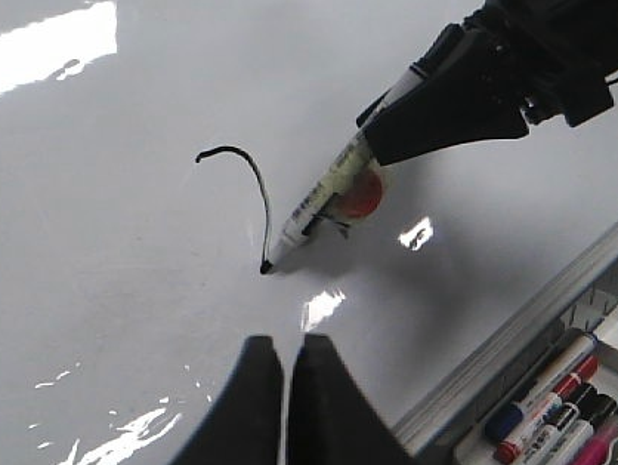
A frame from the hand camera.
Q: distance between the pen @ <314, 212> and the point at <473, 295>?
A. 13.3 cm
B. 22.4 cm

A

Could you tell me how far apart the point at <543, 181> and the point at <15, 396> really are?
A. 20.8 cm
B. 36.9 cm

B

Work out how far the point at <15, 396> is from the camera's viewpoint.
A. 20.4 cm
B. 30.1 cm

B

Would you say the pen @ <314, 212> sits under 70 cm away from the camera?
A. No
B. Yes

B

